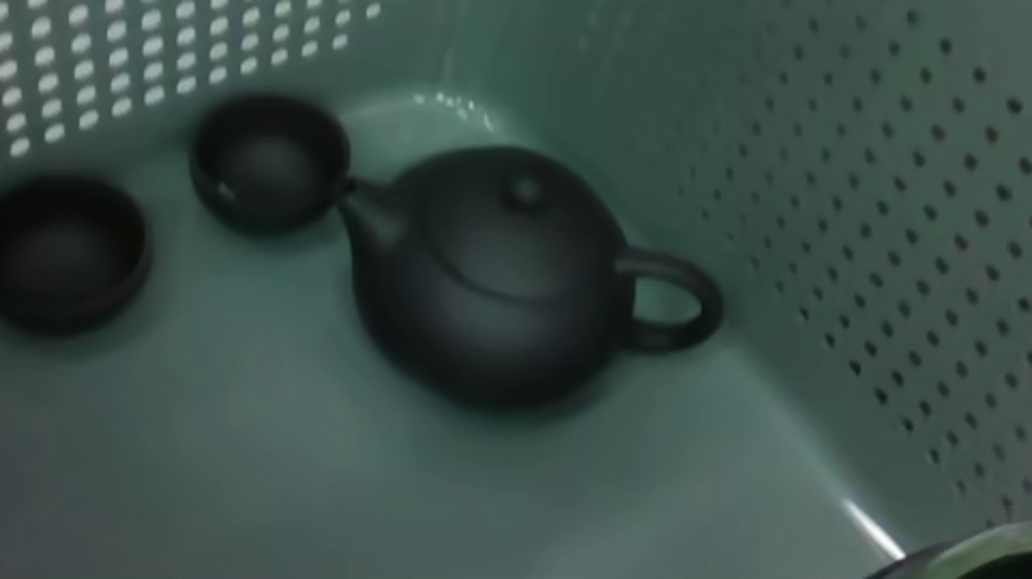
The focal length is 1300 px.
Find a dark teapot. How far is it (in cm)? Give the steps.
Position in the image: (494, 266)
Opposite edges: (490, 149), (569, 391)
Size in the image = √((569 - 490)² + (391 - 149)²) = 255 px
Real size ≈ 7.0 cm
Distance from the camera = focal length × real size / size in the image = 1300 × 7.0 / 255 = 35.7 cm
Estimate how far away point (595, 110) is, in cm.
40.3
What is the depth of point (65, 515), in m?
0.326
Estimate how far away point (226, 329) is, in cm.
36.7
